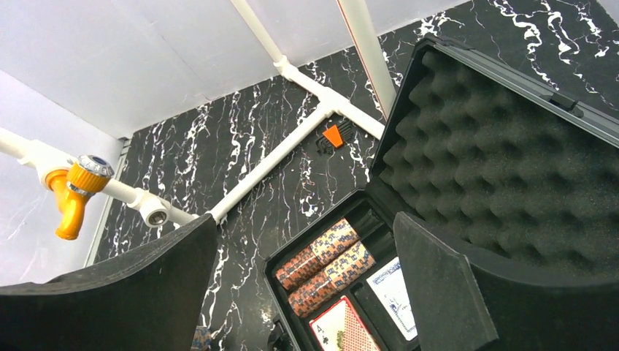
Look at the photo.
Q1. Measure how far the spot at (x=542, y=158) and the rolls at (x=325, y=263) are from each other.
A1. The distance is about 30.2 centimeters.

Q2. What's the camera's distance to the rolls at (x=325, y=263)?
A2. 46.9 centimeters, roughly.

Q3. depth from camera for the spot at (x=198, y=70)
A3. About 77.0 centimeters.

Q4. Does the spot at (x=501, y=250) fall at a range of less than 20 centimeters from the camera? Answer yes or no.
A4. no

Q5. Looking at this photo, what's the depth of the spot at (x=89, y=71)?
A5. Approximately 76.7 centimeters.

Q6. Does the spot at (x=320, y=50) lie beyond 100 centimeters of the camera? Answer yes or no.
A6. no

